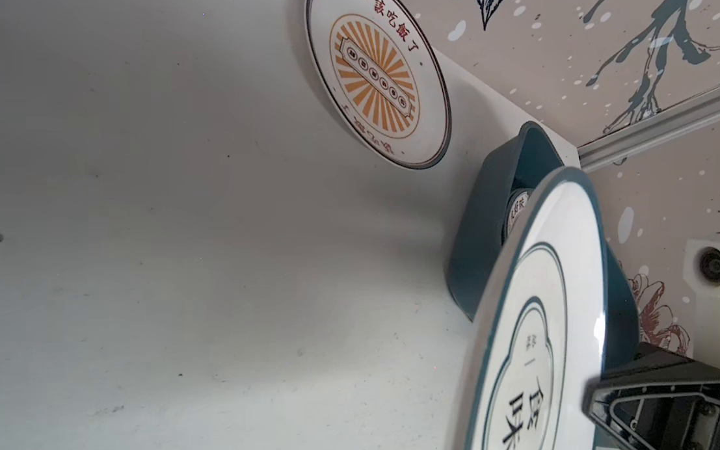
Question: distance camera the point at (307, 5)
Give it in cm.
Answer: It's 37.4 centimeters away.

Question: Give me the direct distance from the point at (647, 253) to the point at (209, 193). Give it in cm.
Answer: roughly 75.4 centimeters

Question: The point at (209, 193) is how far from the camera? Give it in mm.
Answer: Estimated at 290 millimeters.

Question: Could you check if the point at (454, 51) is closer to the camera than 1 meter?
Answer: Yes

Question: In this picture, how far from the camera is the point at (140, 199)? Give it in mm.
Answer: The depth is 264 millimeters.

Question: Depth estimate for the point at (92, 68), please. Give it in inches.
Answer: The depth is 10.6 inches.

